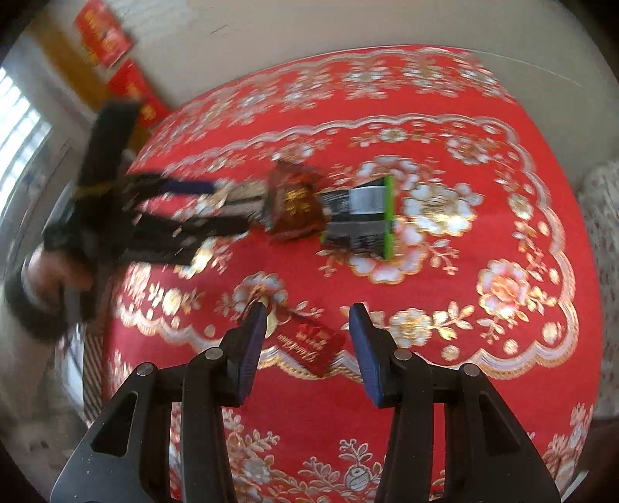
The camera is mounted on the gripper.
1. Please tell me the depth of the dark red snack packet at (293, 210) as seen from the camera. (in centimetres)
19.6 cm.
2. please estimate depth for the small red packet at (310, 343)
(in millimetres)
162 mm.
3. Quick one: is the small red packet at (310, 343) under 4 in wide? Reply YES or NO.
YES.
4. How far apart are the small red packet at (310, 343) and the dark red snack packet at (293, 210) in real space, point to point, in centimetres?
10.6 cm.
